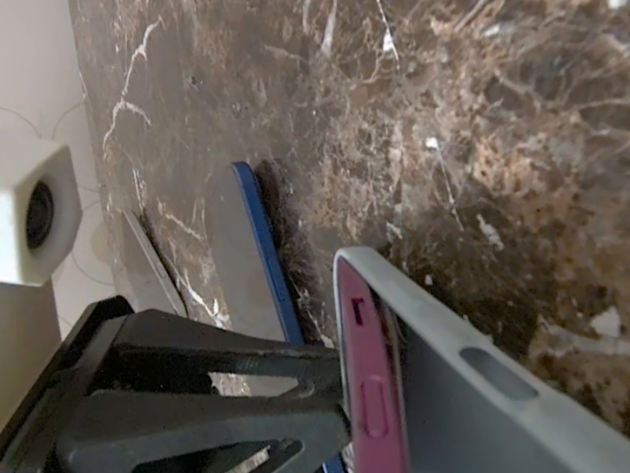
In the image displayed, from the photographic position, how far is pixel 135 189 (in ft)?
1.70

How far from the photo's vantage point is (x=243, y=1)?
0.25 m

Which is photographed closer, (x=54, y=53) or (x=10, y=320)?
(x=10, y=320)

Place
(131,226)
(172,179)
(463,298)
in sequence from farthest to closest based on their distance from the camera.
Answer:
1. (131,226)
2. (172,179)
3. (463,298)

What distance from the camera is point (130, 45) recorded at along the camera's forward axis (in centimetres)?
44.8

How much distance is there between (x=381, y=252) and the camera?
182mm

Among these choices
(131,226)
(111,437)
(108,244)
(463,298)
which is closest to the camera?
(463,298)

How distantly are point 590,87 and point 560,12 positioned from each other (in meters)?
0.02

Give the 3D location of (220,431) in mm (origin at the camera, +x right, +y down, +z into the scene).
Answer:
(-26, 54, 178)

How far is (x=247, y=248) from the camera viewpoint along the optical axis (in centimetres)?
26.6

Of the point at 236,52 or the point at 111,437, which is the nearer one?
the point at 111,437

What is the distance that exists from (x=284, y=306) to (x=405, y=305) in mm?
119

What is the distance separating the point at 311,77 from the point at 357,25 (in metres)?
0.03

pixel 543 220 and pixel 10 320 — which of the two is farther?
pixel 10 320

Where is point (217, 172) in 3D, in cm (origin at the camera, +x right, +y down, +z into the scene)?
(-4.9, -3.1, 31.7)

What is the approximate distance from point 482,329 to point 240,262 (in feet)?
0.52

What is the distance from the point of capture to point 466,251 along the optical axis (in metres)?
0.15

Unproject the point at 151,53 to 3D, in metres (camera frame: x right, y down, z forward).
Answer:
(-0.103, -0.112, 0.401)

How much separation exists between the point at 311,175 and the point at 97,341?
0.300 ft

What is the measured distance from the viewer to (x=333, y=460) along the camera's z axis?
0.753ft

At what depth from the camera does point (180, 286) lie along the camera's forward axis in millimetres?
432

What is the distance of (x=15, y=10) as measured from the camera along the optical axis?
0.72 m

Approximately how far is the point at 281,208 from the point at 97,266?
584 mm
